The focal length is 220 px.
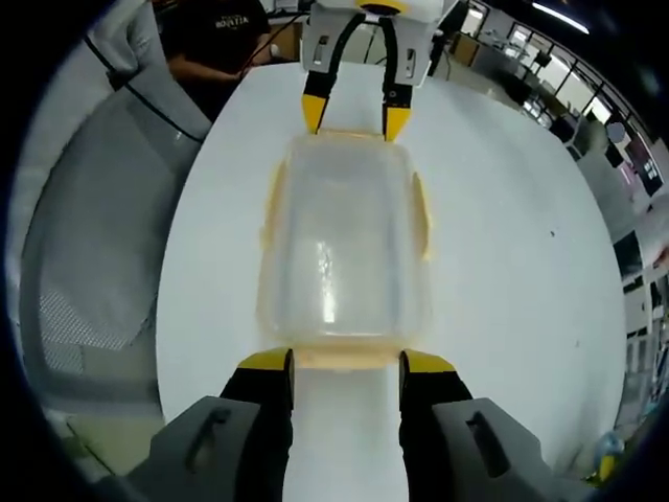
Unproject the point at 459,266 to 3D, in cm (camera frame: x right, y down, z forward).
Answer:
(12.8, 1.2, 22.4)

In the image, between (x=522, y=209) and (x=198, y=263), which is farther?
(x=522, y=209)

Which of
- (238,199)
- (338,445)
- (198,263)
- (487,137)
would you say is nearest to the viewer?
(338,445)

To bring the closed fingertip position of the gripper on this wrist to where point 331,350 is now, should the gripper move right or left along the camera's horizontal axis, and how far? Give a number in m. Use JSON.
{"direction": "left", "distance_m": 0.018}

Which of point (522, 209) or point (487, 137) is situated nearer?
point (522, 209)

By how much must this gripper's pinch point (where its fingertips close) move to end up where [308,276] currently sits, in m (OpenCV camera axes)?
(-0.038, -0.039, 0.042)

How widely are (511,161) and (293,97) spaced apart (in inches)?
17.39

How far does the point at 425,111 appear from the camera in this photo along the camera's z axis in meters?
0.340

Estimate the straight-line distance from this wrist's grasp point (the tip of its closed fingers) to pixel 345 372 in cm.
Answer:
6.9

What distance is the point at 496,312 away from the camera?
0.207m

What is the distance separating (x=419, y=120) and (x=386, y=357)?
0.375 m

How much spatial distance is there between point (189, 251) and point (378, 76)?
1.687 ft

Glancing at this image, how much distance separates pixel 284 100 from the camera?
12.38 inches

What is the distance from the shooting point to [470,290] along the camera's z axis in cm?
21.4

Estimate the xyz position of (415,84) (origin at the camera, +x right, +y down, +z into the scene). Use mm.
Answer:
(58, -138, 133)

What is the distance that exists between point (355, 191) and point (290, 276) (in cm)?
9.5

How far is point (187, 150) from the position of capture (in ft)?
0.819

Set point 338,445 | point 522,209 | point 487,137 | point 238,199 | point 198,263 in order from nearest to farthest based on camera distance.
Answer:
point 338,445 < point 198,263 < point 238,199 < point 522,209 < point 487,137

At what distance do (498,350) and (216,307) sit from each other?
0.303 metres

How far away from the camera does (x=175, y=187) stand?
0.785ft

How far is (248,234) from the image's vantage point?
0.707 ft

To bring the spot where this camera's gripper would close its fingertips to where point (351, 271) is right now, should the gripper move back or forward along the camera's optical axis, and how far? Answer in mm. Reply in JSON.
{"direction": "forward", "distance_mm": 46}

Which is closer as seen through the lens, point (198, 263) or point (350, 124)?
point (198, 263)

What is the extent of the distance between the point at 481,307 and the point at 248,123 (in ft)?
1.356

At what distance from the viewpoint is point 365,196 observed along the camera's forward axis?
7.66 inches

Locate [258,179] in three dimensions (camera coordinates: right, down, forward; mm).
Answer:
(-103, -91, 243)

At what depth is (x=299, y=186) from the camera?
19.2cm
